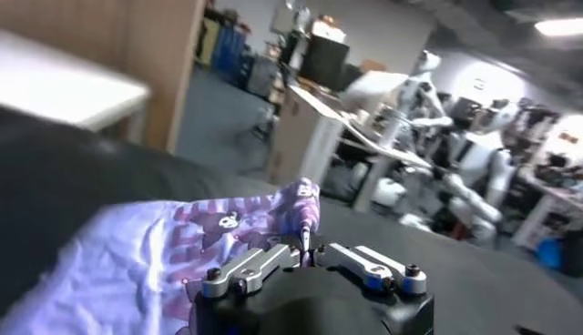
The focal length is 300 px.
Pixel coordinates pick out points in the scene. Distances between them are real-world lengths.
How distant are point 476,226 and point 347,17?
5.719m

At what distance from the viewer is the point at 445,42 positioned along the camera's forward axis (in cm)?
649.9

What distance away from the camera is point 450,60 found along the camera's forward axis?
6.535 m

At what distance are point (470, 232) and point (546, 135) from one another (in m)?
1.023

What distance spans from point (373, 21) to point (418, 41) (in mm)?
1110

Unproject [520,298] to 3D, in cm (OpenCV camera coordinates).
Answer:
(46.1, 26.1, 59.7)

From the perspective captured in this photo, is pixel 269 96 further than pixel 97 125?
Yes

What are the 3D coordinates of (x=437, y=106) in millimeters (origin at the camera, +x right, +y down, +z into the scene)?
(1319, -555, 2696)

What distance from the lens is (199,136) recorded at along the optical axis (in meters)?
3.122

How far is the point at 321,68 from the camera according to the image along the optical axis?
2219 millimetres

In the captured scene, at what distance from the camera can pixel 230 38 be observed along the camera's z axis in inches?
258.75

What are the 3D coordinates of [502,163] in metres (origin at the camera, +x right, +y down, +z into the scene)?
(1.262, -0.030, 1.780)

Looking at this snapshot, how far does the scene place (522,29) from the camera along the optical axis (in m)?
6.027

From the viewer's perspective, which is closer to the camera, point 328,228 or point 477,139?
point 328,228

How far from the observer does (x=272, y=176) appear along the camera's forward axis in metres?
1.742

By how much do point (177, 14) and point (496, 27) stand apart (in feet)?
24.128

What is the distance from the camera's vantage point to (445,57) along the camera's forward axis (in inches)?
257.93

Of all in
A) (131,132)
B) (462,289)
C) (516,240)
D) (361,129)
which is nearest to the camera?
(462,289)

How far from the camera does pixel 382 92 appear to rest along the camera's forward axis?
2.391 metres

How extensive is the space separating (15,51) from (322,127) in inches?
40.74

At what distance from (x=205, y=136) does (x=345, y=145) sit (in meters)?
1.967

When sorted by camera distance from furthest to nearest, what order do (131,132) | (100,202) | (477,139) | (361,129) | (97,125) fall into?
(477,139), (361,129), (131,132), (97,125), (100,202)

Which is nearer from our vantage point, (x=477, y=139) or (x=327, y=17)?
(x=477, y=139)
